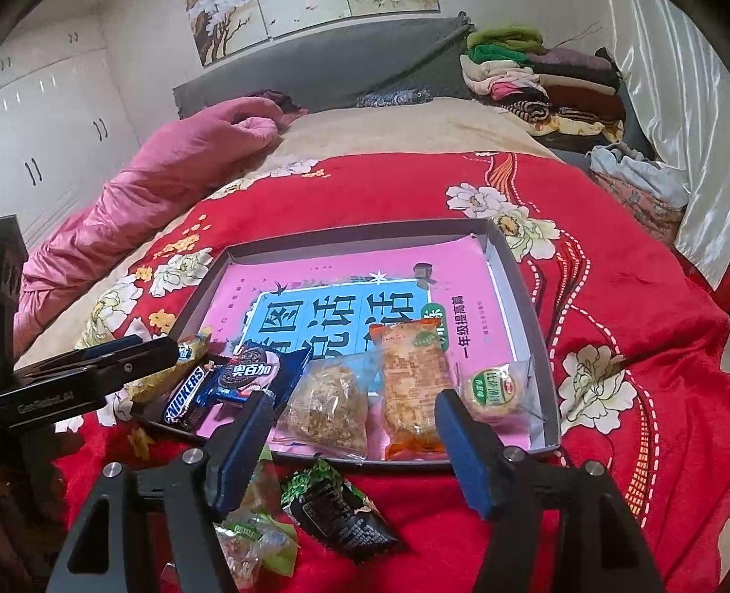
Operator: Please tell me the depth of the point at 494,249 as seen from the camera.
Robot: around 10.3 inches
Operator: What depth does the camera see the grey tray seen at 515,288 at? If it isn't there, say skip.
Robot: around 8.5 inches
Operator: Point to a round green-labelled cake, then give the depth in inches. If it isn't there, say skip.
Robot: 489,390, 6.0 inches
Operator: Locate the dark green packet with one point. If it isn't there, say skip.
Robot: 340,507
